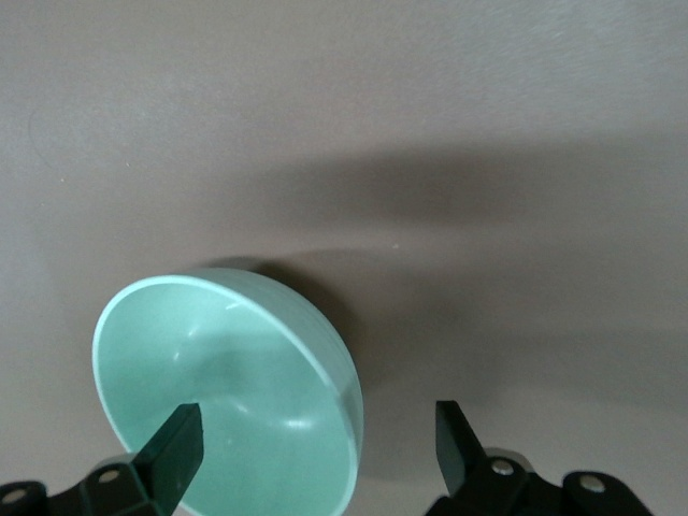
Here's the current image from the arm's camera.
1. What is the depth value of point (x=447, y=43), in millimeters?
Close to 148 millimeters.
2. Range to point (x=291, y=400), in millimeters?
221 millimeters or so.
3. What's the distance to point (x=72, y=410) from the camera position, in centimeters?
It's roughly 31.3 centimeters from the lens.
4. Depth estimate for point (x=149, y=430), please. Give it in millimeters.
Its depth is about 220 millimeters.
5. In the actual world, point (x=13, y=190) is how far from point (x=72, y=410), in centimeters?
That's roughly 16.7 centimeters.
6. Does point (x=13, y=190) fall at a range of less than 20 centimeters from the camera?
Nope
